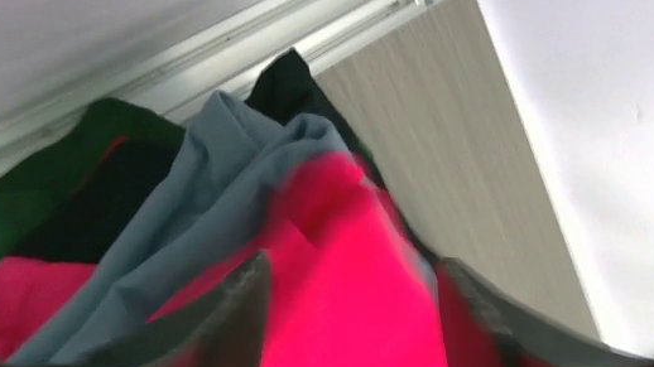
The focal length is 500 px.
Relative to the jaws, the side-to-side position of the slate blue-grey t-shirt at pixel (x=216, y=183) is 63 millimetres left.
Projected onto the approach axis, the distance from the fingertips to the slate blue-grey t-shirt at pixel (x=216, y=183) comes to 65 millimetres.
